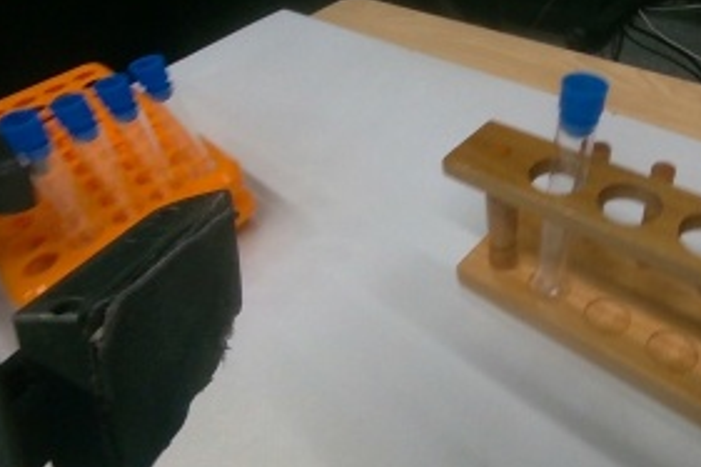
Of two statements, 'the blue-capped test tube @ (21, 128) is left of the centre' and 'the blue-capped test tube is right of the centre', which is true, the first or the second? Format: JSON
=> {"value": "the first"}
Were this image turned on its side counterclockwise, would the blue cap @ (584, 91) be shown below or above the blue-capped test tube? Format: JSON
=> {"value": "above"}
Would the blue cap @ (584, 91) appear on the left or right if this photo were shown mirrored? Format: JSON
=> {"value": "left"}
